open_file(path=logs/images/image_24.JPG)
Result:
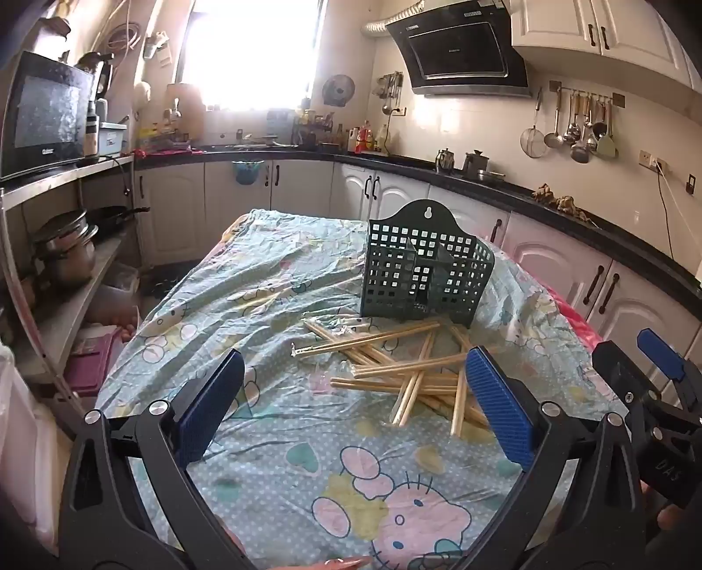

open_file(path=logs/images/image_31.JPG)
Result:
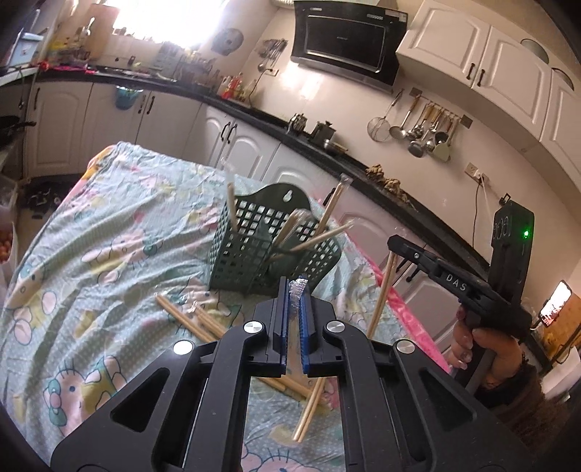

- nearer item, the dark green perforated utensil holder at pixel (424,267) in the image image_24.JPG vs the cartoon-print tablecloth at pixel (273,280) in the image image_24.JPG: the dark green perforated utensil holder
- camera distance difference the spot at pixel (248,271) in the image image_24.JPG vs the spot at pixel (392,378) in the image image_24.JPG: 0.169 meters
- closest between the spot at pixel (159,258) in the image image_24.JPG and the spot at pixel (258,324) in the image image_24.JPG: the spot at pixel (258,324) in the image image_24.JPG
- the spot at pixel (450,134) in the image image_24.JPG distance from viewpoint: 1.486 meters
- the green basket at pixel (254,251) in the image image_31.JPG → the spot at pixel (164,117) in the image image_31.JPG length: 1.441 meters
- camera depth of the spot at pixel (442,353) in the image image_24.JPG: 0.322 meters
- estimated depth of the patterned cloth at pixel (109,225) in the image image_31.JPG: 0.273 meters
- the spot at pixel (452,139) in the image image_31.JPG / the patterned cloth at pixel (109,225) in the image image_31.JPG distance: 1.542 meters
